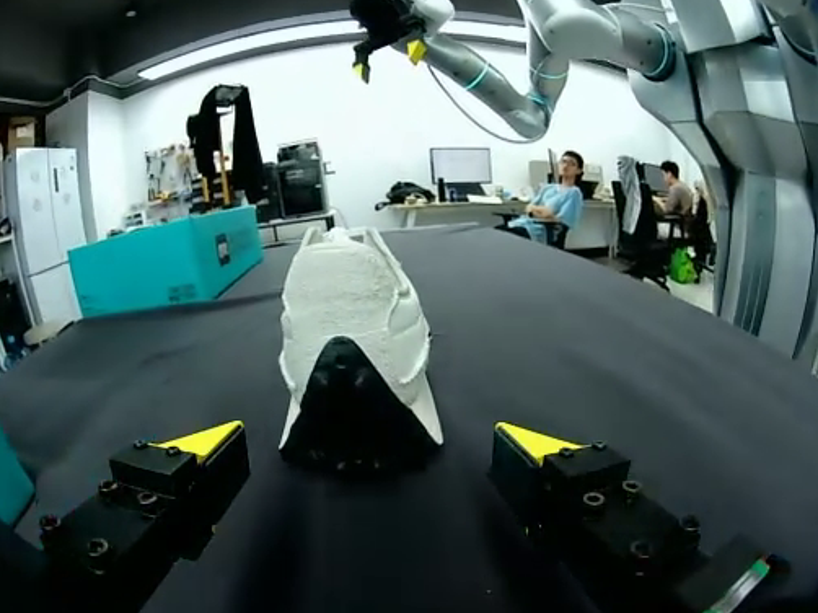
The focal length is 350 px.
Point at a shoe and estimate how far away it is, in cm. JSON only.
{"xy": [354, 356], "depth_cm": 13.9}
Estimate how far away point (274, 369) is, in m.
0.29
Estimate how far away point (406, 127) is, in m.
3.02
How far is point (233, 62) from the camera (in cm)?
271.0
